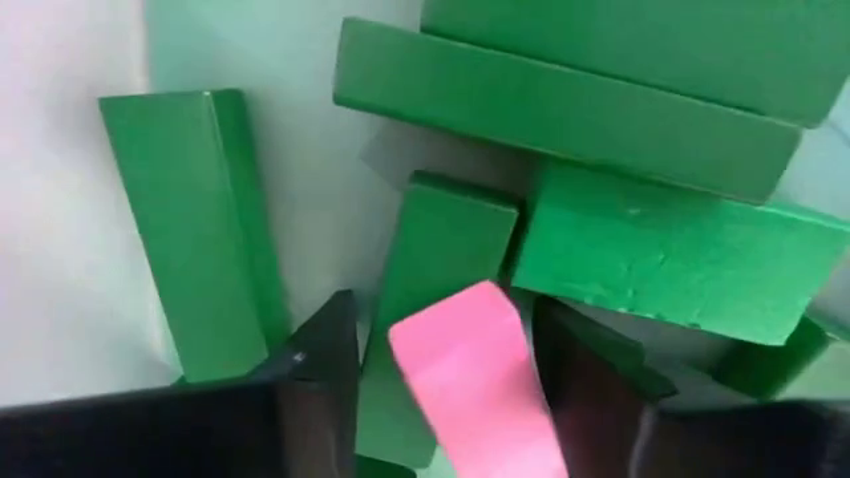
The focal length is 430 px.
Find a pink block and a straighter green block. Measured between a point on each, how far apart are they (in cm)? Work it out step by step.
Pink block: at (465, 359), depth: about 8.0 cm
Straighter green block: at (751, 55), depth: about 6.8 cm
Difference across the image: about 6.8 cm
Depth difference = 8.0 - 6.8 = 1.2 cm
Straight-line distance = sqrt(difference across the image^2 + depth difference^2) = sqrt(6.8^2 + 1.2^2) = 6.9 cm
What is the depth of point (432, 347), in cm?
8.1
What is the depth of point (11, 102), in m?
0.101
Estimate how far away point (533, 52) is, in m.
0.069
